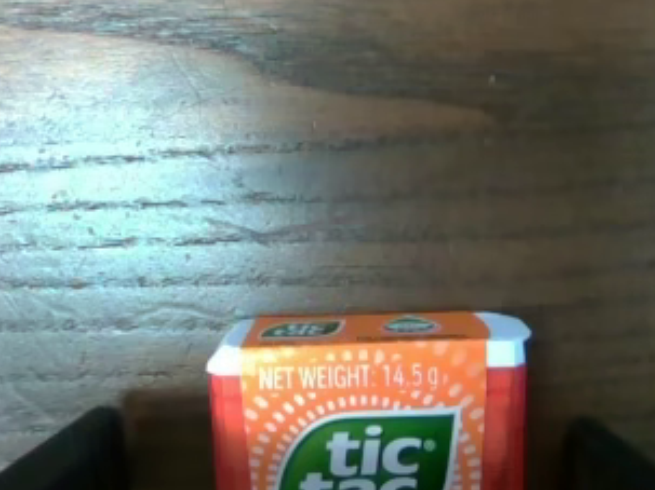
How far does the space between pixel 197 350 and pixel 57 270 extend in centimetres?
2.3

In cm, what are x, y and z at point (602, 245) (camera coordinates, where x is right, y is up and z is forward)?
(3.9, 0.0, 9.8)

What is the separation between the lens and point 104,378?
0.101m

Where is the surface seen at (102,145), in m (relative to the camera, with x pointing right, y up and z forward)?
(-0.031, 0.014, 0.097)

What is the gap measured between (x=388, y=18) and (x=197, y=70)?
2.7 centimetres

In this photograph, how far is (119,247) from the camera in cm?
9.9

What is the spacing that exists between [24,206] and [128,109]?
0.066 feet

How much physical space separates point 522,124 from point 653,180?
2.0 centimetres

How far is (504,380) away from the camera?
3.26 inches

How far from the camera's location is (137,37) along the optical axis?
95 millimetres

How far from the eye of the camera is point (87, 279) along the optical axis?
0.099 m

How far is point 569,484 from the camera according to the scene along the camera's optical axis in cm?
9.1

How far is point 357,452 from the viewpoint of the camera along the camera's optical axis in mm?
84

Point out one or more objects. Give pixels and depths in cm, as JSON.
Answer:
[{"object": "orange mint box", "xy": [368, 460], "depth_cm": 8.4}]

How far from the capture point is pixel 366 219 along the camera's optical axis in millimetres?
98
